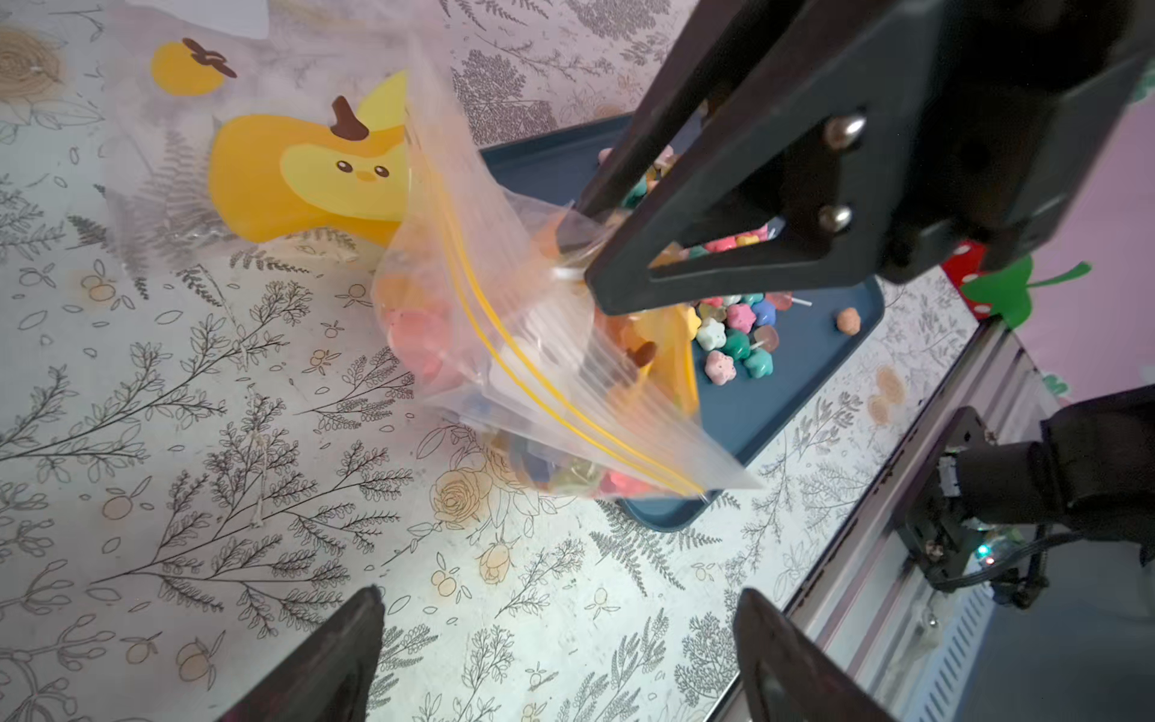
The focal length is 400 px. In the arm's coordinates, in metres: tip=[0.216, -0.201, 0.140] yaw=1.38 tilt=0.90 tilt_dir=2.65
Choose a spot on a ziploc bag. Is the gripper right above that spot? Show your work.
Ziploc bag: at (254, 148)
Spot straight below the gripper: (475, 571)
Error right in the image ~ -0.125 m
Error up in the image ~ 0.178 m
Image right, in the arm's axes = (cos(yaw), sin(yaw)) = (cos(1.38), sin(1.38)) = (0.190, 0.982)
Image up, in the arm's axes = (-sin(yaw), cos(yaw)) = (-0.982, 0.190)
Move = error right * image right + error up * image up = -0.125 * (0.190, 0.982) + 0.178 * (-0.982, 0.190) = (-0.199, -0.089) m
Target = tip + move = (0.216, -0.201) + (-0.199, -0.089) = (0.017, -0.290) m
Distance to move = sqrt((-0.199)**2 + (-0.089)**2) = 0.218 m
Lined up (within 0.02 m)? 0.218 >= 0.02, so no
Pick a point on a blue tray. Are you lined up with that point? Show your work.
Blue tray: at (547, 166)
Spot straight below the gripper: (475, 571)
Error right in the image ~ 0.033 m
Error up in the image ~ 0.259 m
Image right, in the arm's axes = (cos(yaw), sin(yaw)) = (cos(1.38), sin(1.38)) = (0.190, 0.982)
Image up, in the arm's axes = (-sin(yaw), cos(yaw)) = (-0.982, 0.190)
Move = error right * image right + error up * image up = 0.033 * (0.190, 0.982) + 0.259 * (-0.982, 0.190) = (-0.248, 0.082) m
Target = tip + move = (0.216, -0.201) + (-0.248, 0.082) = (-0.032, -0.119) m
Distance to move = sqrt((-0.248)**2 + 0.082**2) = 0.261 m
Lined up (within 0.02 m)? 0.261 >= 0.02, so no
